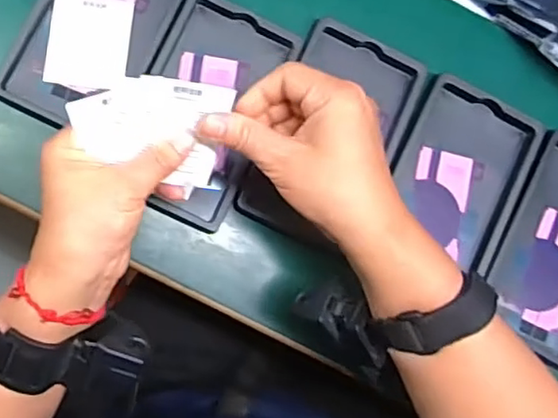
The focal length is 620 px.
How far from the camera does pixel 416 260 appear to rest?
35.6 cm

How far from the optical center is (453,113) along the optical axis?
1.630 feet

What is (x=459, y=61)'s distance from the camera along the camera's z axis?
0.539m

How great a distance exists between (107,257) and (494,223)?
0.296 metres

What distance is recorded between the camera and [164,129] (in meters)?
0.360

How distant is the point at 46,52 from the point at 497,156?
0.351 m

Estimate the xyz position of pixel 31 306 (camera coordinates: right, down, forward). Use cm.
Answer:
(-14.1, 5.4, 34.1)

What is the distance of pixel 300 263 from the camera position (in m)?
0.440

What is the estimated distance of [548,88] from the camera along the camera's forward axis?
1.783 ft

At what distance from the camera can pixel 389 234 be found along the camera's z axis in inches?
13.69

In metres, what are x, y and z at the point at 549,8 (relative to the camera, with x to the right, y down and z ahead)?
(0.201, -0.153, 0.489)

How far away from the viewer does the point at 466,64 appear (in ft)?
1.775

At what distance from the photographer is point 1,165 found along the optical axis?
0.418 m

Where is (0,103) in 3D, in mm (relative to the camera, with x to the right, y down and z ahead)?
(-199, -75, 416)

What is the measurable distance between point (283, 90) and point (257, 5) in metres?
0.142

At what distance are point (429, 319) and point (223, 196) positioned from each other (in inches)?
6.46
